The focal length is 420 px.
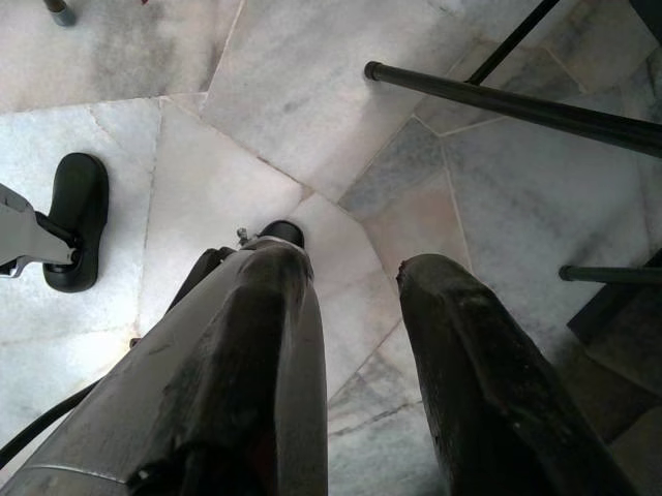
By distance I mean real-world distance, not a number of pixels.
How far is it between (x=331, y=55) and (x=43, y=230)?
43.8 cm

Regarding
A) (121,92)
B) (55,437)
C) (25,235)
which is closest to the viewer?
(55,437)

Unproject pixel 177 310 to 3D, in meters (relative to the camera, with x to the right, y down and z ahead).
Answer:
(-0.060, 0.028, 0.170)

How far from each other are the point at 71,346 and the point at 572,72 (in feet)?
2.809

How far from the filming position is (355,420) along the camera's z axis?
66.3 centimetres

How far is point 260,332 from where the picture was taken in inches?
2.51

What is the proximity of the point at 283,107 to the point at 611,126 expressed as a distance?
41.0 cm

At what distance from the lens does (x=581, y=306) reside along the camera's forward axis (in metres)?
0.656

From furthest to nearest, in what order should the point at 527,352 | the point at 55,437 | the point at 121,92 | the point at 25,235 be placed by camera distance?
the point at 121,92 > the point at 25,235 > the point at 55,437 > the point at 527,352

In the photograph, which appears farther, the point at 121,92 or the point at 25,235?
the point at 121,92

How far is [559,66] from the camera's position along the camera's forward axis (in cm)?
60.5

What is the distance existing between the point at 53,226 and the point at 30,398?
0.299 metres

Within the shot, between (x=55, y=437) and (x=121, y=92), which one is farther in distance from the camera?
(x=121, y=92)

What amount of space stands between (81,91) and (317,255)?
1.319ft

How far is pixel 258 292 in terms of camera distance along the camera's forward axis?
7.1cm

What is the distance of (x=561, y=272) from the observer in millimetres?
648

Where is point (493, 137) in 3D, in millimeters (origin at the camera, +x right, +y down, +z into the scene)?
(256, -157, 616)

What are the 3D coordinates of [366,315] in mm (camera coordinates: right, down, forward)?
(66, 114, 643)

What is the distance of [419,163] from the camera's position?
2.021 feet

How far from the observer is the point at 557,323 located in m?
0.661

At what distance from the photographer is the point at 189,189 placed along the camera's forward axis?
1.970 ft

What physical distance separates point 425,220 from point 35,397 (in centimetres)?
65.1

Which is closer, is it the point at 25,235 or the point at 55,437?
the point at 55,437
